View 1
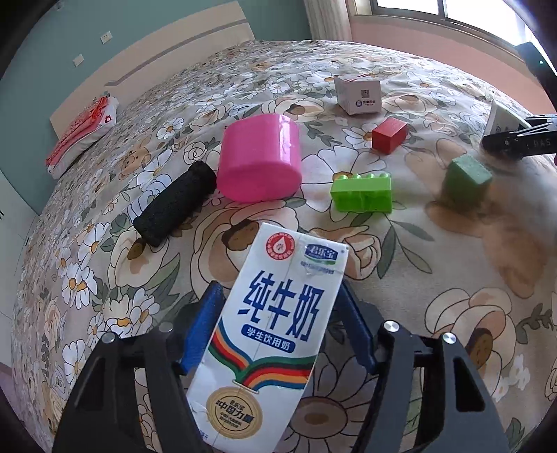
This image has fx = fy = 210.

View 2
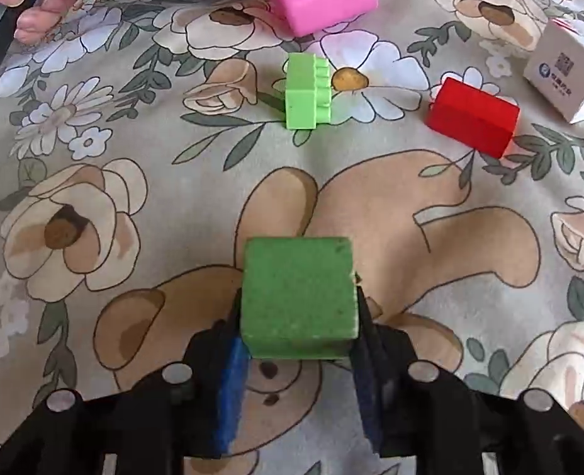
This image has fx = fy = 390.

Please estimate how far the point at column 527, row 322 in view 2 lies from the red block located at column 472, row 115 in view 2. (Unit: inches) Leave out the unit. 3.7
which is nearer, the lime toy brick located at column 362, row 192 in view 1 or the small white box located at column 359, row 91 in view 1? lime toy brick
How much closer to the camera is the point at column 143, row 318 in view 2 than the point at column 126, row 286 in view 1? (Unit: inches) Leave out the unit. 0.9
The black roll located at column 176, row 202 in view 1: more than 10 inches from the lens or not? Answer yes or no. No
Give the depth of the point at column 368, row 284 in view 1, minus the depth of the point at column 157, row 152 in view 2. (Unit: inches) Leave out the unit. -2.2
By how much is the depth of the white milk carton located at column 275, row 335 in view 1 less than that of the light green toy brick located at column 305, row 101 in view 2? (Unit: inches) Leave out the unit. 3.3
